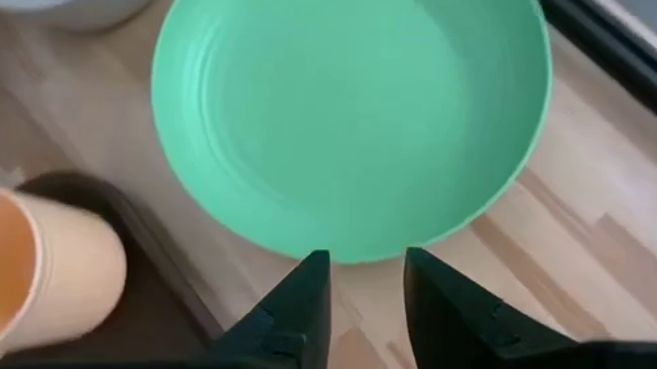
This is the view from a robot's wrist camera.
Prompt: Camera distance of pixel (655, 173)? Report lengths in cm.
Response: 27.6 cm

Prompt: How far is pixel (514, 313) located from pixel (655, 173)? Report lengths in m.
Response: 0.275 m

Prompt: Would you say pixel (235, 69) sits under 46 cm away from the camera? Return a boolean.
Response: True

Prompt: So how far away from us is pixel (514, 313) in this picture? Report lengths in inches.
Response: 2.7 in

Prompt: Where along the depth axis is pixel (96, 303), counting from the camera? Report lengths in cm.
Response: 25.7 cm

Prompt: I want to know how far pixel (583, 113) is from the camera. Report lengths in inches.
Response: 11.4 in

